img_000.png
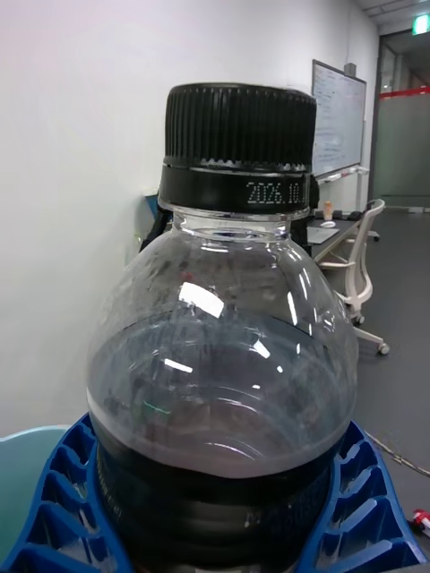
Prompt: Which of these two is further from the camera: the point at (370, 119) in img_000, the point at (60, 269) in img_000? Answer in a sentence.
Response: As for the point at (370, 119) in img_000 and the point at (60, 269) in img_000, the farther away is the point at (370, 119) in img_000.

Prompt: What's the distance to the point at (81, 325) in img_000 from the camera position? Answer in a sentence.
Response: In camera coordinates, the point at (81, 325) in img_000 has a depth of 1.65 meters.

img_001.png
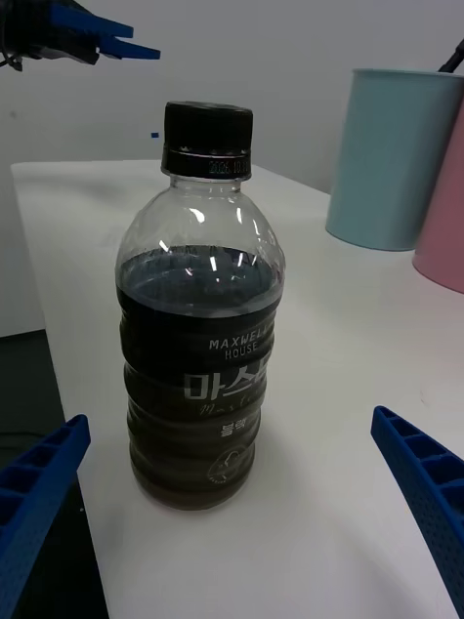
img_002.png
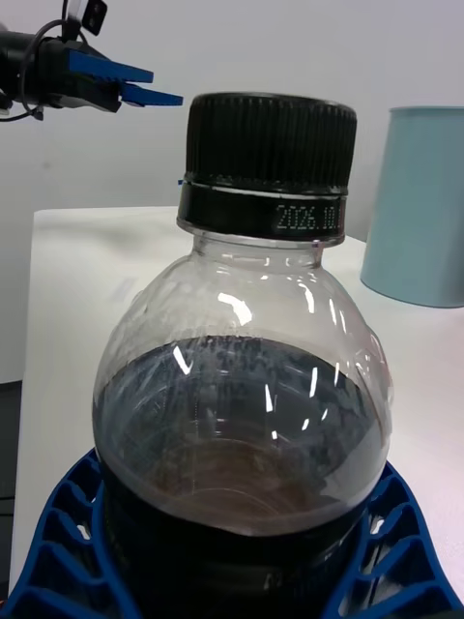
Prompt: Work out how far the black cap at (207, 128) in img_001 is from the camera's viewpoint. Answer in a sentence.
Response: The black cap at (207, 128) in img_001 has a depth from the camera of 0.12 meters.

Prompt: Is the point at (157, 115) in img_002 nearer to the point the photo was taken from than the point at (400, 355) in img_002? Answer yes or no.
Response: no

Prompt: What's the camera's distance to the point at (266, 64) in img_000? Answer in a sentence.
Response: Relative to the camera, the point at (266, 64) in img_000 sits at a depth of 2.68 meters.

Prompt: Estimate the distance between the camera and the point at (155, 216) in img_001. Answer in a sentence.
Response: The point at (155, 216) in img_001 sits 0.13 meters from the camera.

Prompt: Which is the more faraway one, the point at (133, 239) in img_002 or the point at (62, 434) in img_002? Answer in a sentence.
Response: Measured from the camera, the farther of the point at (133, 239) in img_002 and the point at (62, 434) in img_002 is the point at (133, 239) in img_002.

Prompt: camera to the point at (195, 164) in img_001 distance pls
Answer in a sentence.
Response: The point at (195, 164) in img_001 lies at roughly 0.12 meters from the camera.

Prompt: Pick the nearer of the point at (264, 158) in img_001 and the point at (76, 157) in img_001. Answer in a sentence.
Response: Of the point at (264, 158) in img_001 and the point at (76, 157) in img_001, the camera is closer to the point at (76, 157) in img_001.

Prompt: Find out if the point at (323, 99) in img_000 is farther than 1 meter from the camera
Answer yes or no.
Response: yes

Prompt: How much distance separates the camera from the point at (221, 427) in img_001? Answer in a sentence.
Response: The point at (221, 427) in img_001 lies at roughly 0.16 meters from the camera.

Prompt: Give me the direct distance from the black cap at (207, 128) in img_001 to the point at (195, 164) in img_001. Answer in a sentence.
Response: In the real scene, the black cap at (207, 128) in img_001 and the point at (195, 164) in img_001 are separated by 0.01 meters, point to point.

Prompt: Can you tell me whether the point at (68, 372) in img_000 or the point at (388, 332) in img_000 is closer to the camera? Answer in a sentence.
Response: Between the point at (68, 372) in img_000 and the point at (388, 332) in img_000, the lens is nearest to the point at (68, 372) in img_000.

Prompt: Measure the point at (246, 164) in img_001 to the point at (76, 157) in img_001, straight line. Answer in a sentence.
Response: The point at (76, 157) in img_001 lies at a distance from the point at (246, 164) in img_001 of about 1.49 meters.

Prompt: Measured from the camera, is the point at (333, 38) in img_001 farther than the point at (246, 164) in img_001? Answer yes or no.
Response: yes

